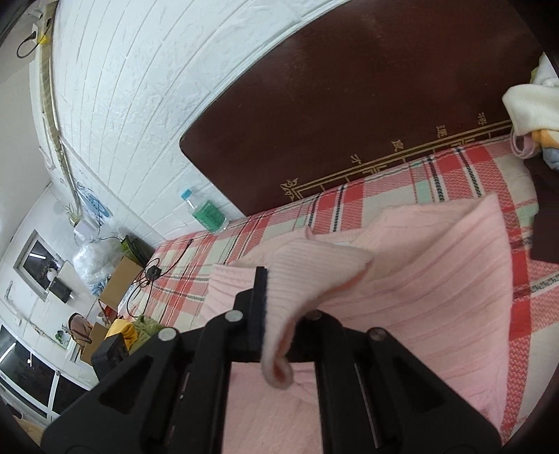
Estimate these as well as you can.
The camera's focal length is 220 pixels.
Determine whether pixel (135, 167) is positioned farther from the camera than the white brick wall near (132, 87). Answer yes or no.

yes

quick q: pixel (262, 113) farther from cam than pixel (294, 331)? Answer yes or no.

yes

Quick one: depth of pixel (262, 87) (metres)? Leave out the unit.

0.275

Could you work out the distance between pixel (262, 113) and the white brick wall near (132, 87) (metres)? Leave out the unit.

0.335

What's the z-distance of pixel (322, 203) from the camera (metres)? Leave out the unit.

0.345

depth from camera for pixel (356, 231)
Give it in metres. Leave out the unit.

0.251

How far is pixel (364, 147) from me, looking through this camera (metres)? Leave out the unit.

0.290

